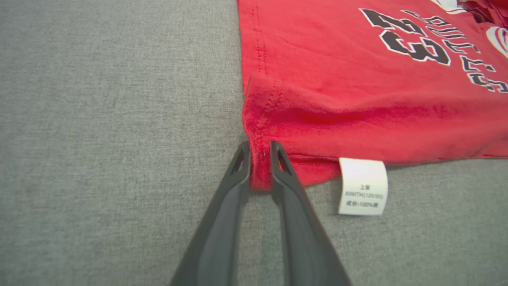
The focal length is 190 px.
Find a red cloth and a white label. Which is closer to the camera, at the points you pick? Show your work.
Red cloth: at (353, 98), depth ~ 13.8 cm
White label: at (364, 196), depth ~ 9.8 cm
Comparison: 9.8 < 13.8
Closer: white label
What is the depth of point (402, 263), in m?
0.104
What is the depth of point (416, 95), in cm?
14.0
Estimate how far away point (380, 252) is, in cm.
10.3
